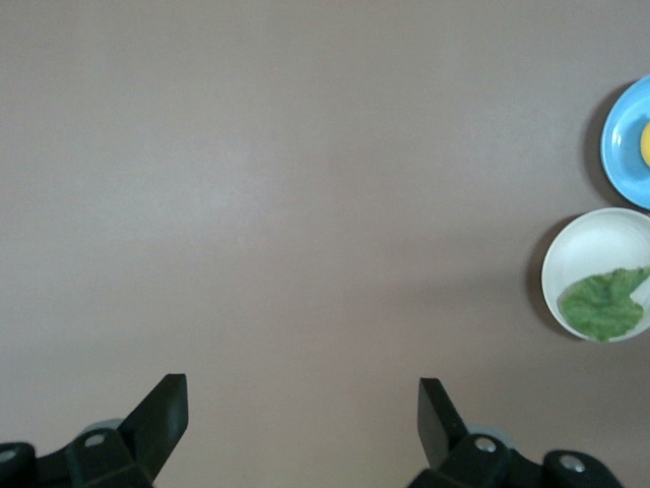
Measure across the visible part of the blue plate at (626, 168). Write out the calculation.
True span ~ 15.0 cm
Edges: (625, 90), (625, 197)
Span in pixels = 197 - 90 = 107 px
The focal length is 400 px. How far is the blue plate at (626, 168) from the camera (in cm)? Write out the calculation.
Depth = focal length * true span / span in pixels = 400 * 15.0 / 107 = 56.1 cm
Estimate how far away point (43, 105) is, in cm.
58.8
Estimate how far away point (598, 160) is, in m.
0.583
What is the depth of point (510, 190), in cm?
59.0
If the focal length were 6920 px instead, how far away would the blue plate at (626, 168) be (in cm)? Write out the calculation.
Depth = focal length * true span / span in pixels = 6920 * 15.0 / 107 = 970.1 cm
